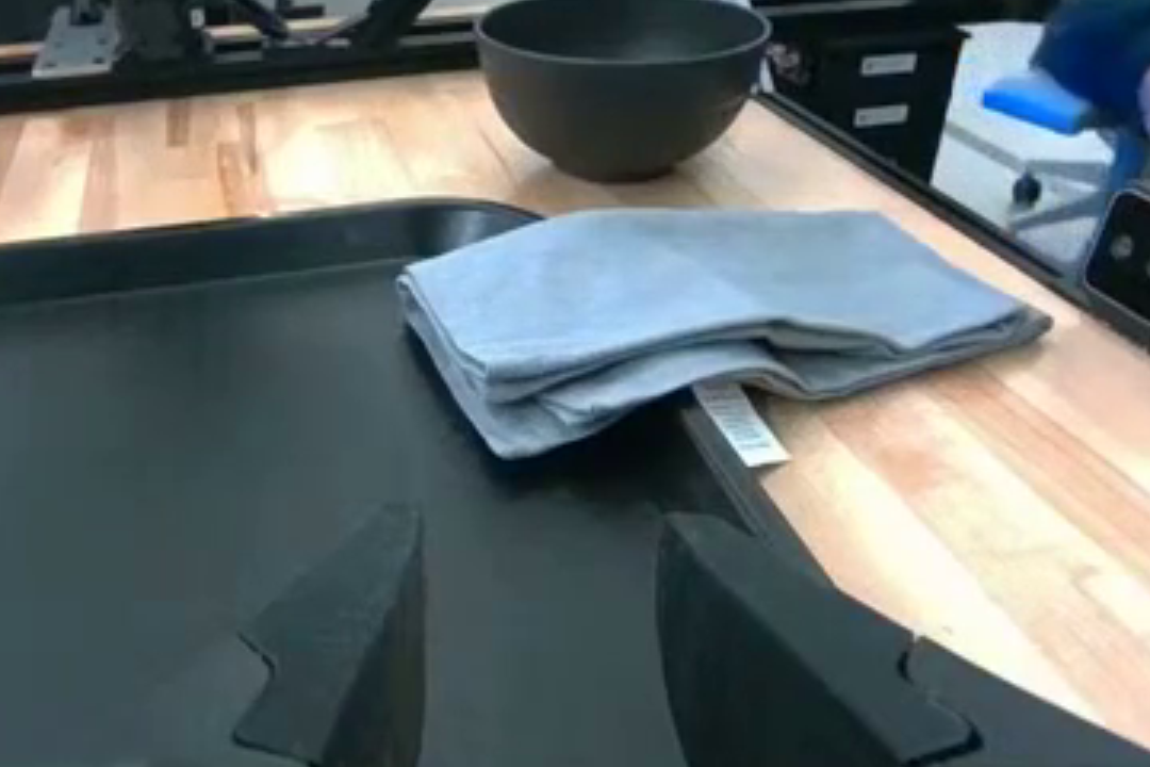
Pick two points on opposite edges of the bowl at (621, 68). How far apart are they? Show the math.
True size: about 12.9 cm
Edges: (487, 86), (752, 86)
Size in pixels = 752 - 487 = 265 px
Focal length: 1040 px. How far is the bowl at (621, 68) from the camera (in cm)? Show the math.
Depth = focal length * true size / size in pixels = 1040 * 12.9 / 265 = 50.6 cm
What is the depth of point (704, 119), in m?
0.502
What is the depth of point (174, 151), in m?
0.593
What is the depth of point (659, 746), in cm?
24.5
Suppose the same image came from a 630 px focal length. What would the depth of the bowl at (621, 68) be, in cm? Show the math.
Depth = focal length * true size / size in pixels = 630 * 12.9 / 265 = 30.7 cm
